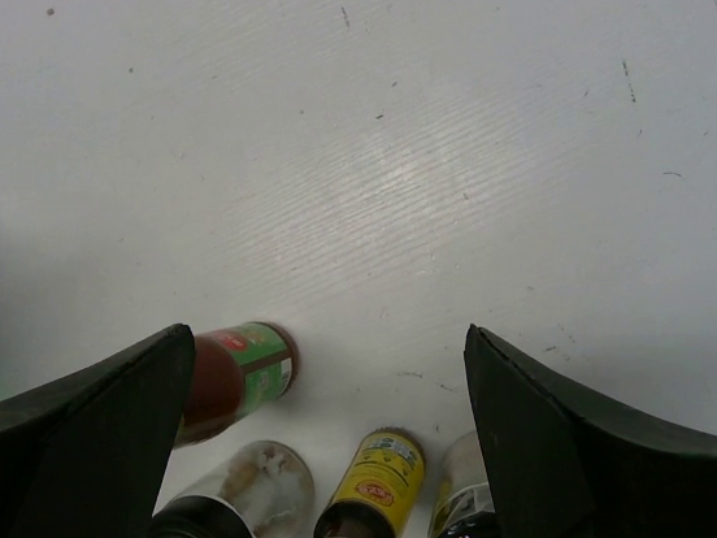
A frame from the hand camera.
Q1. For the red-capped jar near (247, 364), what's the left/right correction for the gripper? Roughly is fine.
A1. 5cm left or so.

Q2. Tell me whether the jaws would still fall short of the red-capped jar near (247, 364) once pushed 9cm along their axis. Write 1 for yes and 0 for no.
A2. 0

